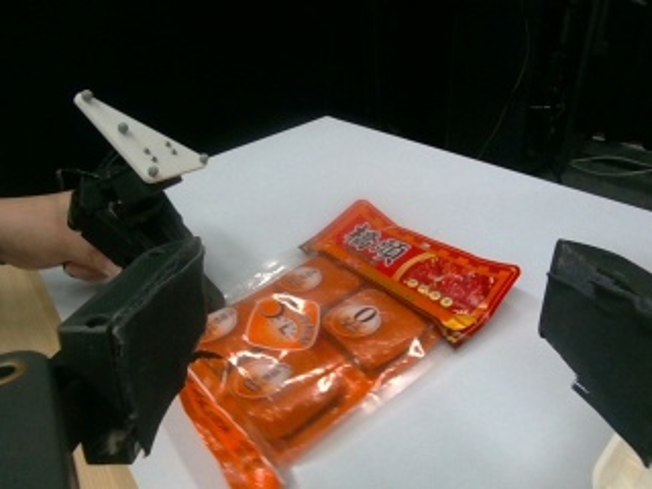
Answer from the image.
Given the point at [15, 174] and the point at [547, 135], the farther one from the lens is the point at [547, 135].
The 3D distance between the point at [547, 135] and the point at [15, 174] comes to one thousand seven hundred eighty-seven millimetres.
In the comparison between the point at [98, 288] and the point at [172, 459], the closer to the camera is the point at [172, 459].
